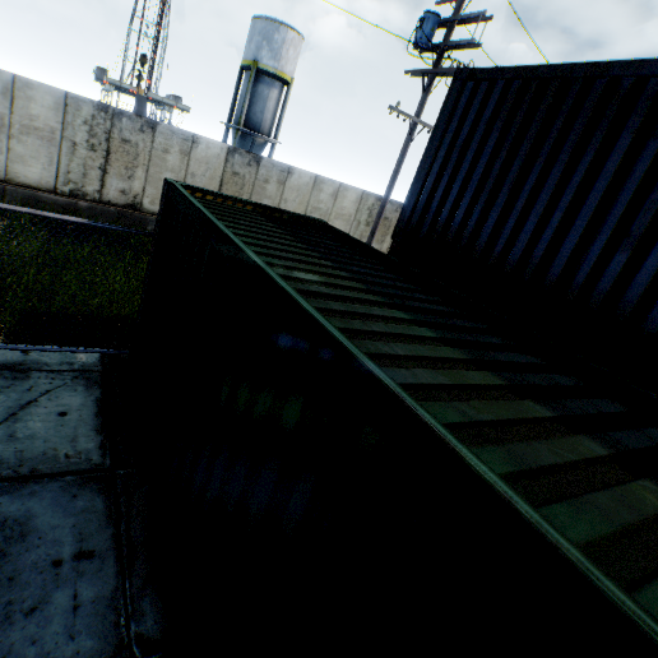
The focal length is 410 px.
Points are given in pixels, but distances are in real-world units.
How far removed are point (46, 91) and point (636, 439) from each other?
1440cm

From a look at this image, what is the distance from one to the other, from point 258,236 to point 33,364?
13.1 ft

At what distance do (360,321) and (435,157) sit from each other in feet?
18.0

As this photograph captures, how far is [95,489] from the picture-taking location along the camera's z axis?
4225 millimetres

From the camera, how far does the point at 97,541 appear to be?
3.77 m

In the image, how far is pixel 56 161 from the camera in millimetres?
11286

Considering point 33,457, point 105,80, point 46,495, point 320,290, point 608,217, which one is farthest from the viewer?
point 105,80

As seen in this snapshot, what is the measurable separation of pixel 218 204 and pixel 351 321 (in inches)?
140

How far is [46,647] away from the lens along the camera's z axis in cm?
297

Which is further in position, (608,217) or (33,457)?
(608,217)

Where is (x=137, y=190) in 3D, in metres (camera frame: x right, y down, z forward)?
(-6.34, -4.58, 12.75)

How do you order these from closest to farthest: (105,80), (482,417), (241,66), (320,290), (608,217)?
(482,417), (320,290), (608,217), (241,66), (105,80)

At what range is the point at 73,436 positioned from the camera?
4715 mm

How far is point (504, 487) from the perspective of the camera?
1.34m

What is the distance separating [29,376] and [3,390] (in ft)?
1.37

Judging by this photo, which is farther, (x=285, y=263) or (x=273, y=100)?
(x=273, y=100)

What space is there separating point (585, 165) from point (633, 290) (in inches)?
65.4

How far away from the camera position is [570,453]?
2.00 metres

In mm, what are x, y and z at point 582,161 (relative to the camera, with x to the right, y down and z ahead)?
(3131, -2107, 5205)

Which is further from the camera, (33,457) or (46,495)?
(33,457)

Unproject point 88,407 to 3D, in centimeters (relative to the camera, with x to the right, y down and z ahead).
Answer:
(-318, 102, 523)

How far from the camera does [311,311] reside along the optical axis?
2.24 meters

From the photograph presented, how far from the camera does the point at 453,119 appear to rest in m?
6.83
